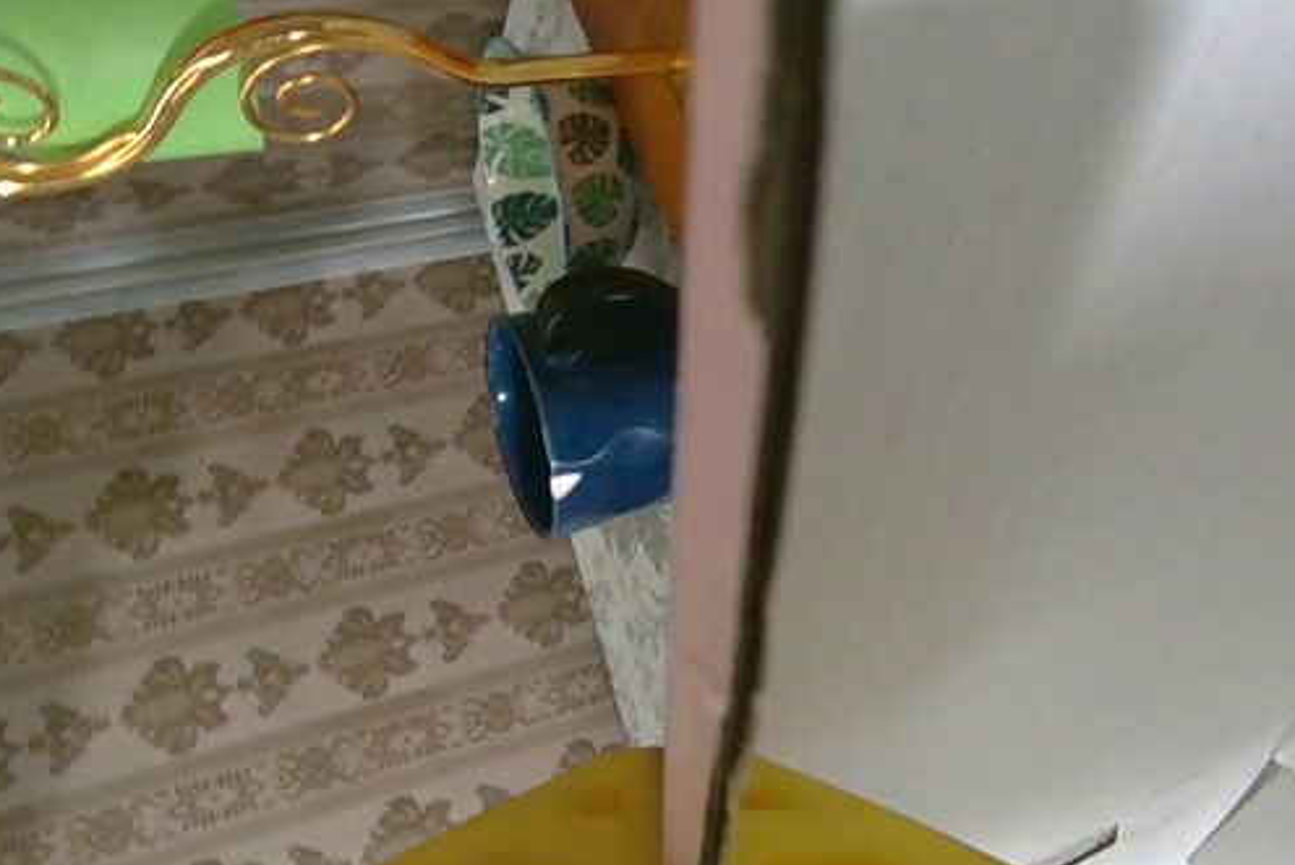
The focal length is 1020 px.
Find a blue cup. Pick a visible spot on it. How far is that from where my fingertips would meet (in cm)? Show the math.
Where the fingertips would meet: pixel (675, 800), depth: about 9.3 cm
Blue cup: pixel (583, 372), depth: about 36.8 cm
Forward = object depth - fingertip depth = 36.8 - 9.3 = 27.5 cm
Right of the fingertips: about -3.0 cm
Down from the fingertips: about -5.0 cm
Total distance = sqrt(forward^2 + right^2 + down^2) = sqrt(27.5^2 + (-3.0)^2 + (-5.0)^2) = 28.1 cm
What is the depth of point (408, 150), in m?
0.755
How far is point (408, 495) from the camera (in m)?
0.798
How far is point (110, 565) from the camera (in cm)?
72.8
